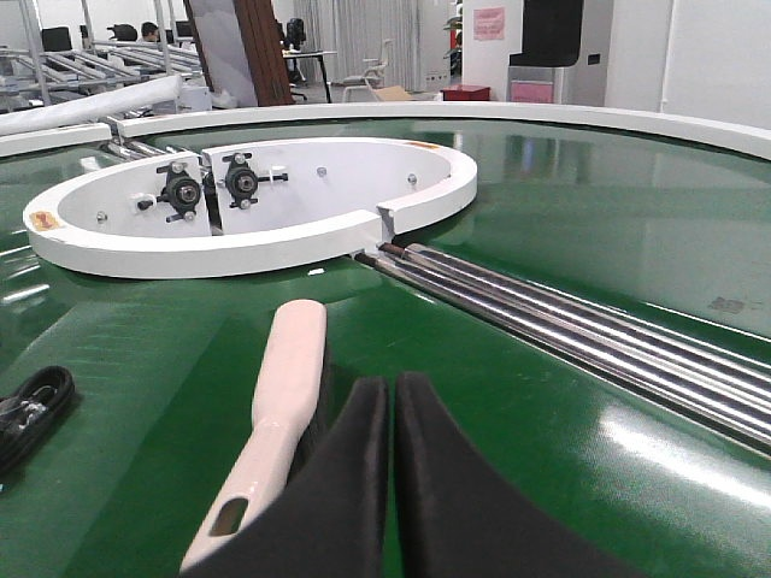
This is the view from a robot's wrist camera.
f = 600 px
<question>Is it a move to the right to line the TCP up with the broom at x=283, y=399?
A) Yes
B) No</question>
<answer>B)</answer>
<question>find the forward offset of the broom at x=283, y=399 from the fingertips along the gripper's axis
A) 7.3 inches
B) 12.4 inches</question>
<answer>A)</answer>
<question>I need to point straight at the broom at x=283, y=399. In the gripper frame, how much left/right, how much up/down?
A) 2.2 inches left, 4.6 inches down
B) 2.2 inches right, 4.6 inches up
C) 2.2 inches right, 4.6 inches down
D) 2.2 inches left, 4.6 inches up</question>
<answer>A)</answer>
